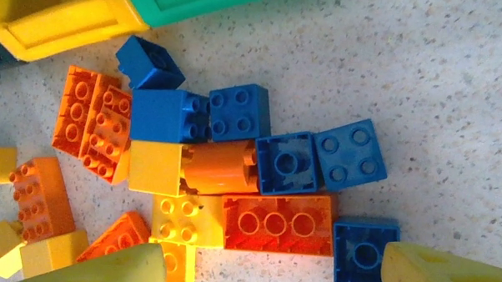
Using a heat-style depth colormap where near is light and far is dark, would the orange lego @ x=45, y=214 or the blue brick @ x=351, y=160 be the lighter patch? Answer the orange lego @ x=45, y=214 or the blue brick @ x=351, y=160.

the blue brick

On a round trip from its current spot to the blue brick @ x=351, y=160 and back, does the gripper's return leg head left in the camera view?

yes

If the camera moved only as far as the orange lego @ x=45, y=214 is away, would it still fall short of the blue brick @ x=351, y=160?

no

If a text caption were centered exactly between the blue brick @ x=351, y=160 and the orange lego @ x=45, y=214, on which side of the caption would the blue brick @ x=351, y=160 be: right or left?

right

